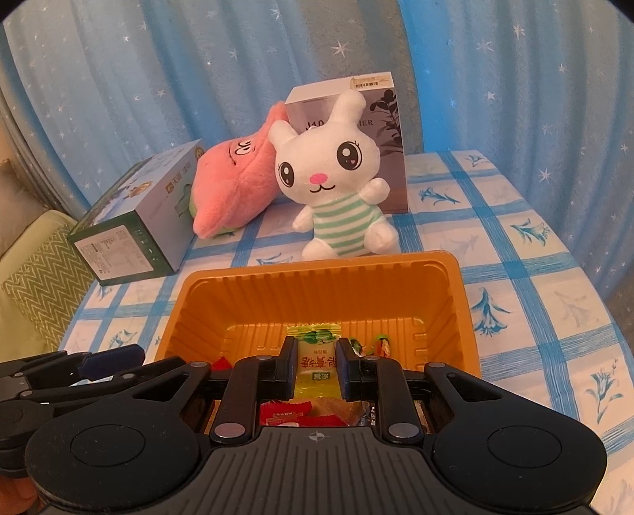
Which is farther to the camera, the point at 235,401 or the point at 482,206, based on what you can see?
the point at 482,206

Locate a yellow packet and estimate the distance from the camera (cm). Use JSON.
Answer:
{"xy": [315, 357], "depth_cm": 13.5}

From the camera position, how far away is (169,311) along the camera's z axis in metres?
0.380

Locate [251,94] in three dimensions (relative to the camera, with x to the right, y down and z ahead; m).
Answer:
(-0.143, -0.396, 0.559)

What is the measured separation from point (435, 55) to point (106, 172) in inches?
43.90

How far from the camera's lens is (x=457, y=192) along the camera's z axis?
413 millimetres

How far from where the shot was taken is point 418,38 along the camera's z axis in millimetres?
387

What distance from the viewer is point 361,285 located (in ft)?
0.887

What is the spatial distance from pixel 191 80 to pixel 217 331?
61.0 cm

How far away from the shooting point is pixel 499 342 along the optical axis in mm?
243

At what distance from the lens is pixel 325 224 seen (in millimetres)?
331

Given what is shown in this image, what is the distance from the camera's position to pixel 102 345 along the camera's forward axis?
36.4cm

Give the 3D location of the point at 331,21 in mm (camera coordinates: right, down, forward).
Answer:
(24, -414, 353)

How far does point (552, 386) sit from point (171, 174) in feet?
1.933

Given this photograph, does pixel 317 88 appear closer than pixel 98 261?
Yes

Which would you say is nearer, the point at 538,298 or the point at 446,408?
the point at 446,408

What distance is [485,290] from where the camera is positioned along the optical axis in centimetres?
28.5

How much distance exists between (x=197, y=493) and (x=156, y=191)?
1.501ft
